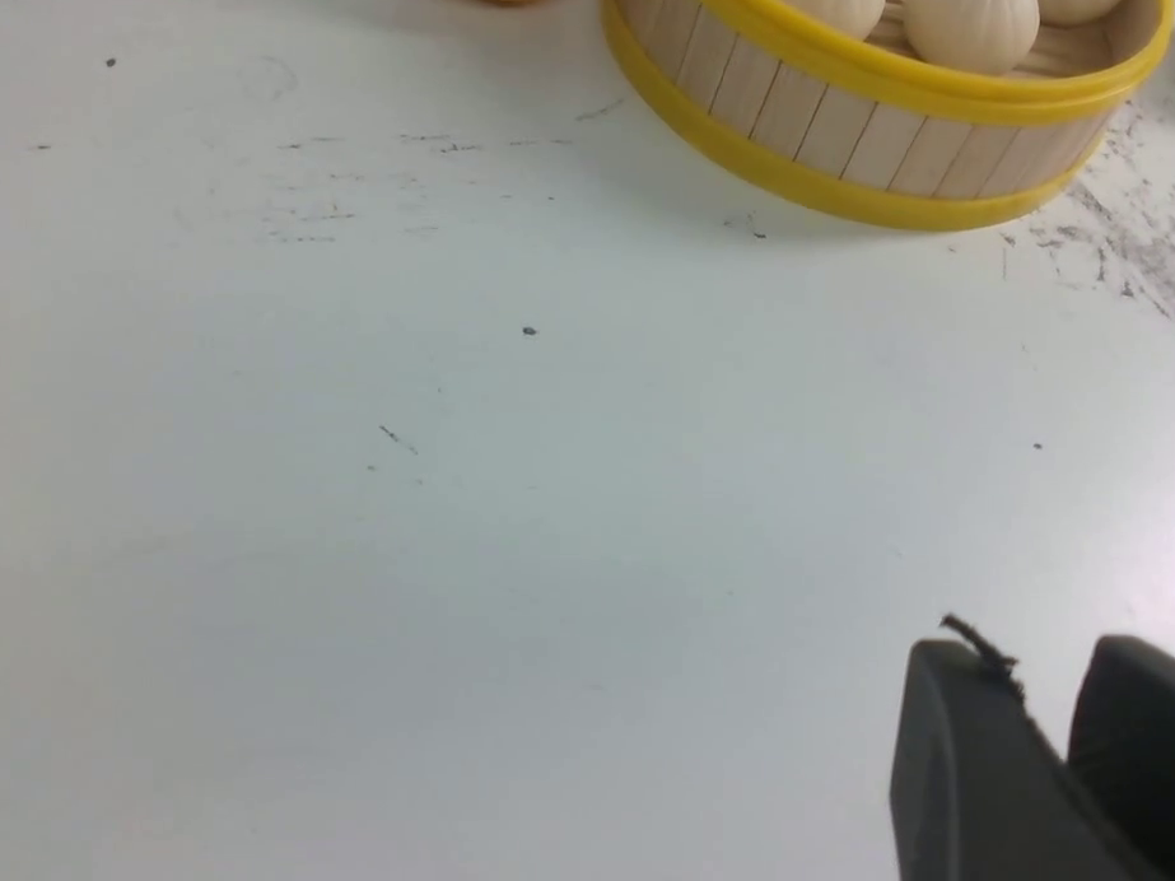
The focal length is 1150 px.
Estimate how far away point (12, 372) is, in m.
0.328
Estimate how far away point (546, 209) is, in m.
0.407
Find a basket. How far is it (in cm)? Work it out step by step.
Location: (905, 144)
Opposite edges: (643, 97), (1127, 97)
Size in the image = 1127 − 643 = 484 px
Real size ≈ 17.7 cm
Distance from the camera = focal length × real size ÷ size in the image = 1150 × 17.7 ÷ 484 = 42.1 cm
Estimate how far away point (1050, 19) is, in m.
0.485
